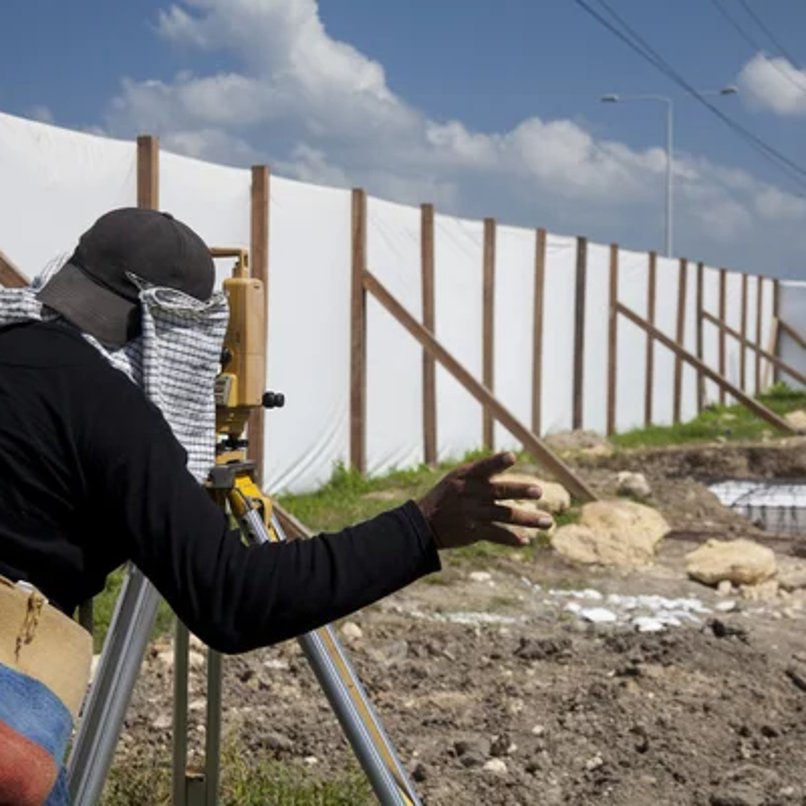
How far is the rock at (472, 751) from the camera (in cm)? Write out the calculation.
Edge pixels: (453, 747), (491, 747)
Actual size ≈ 12.6 cm
Size in pixels = 491 - 453 = 38 px
Focal length ≈ 1480 px
Depth = focal length · actual size / size in pixels = 1480 · 12.6 / 38 = 490.7 cm
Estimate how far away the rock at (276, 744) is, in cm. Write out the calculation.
Edge pixels: (260, 738), (293, 748)
Actual size ≈ 11.2 cm
Size in pixels = √((293 - 260)² + (748 - 738)²) = 34 px
Depth = focal length · actual size / size in pixels = 1480 · 11.2 / 34 = 487.5 cm
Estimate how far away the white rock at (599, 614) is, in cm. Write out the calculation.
Edge pixels: (581, 614), (617, 616)
Actual size ≈ 19.3 cm
Size in pixels = √((617 - 581)² + (616 - 614)²) = 36 px
Depth = focal length · actual size / size in pixels = 1480 · 19.3 / 36 = 793.4 cm
